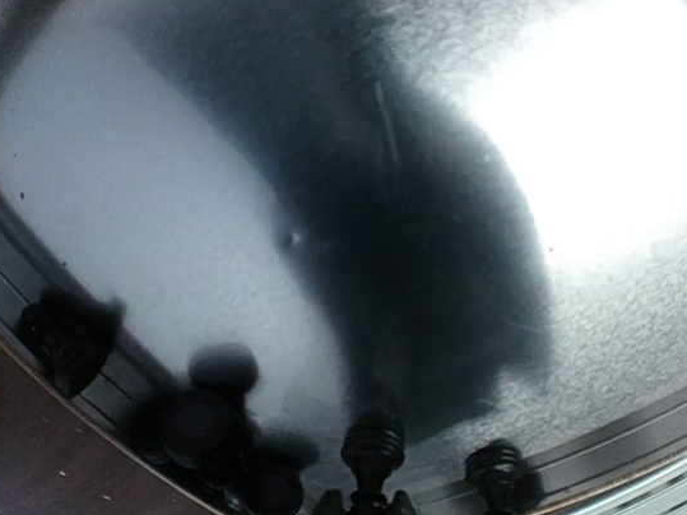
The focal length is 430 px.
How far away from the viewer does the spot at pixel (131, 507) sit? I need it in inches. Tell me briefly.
5.8 inches.
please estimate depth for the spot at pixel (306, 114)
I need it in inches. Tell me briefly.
Roughly 2.5 inches from the viewpoint.
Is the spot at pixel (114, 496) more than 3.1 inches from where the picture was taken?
yep
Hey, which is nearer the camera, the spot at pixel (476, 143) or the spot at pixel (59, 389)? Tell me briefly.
That's the spot at pixel (476, 143).
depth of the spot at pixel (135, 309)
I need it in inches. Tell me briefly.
3.4 inches from the camera.
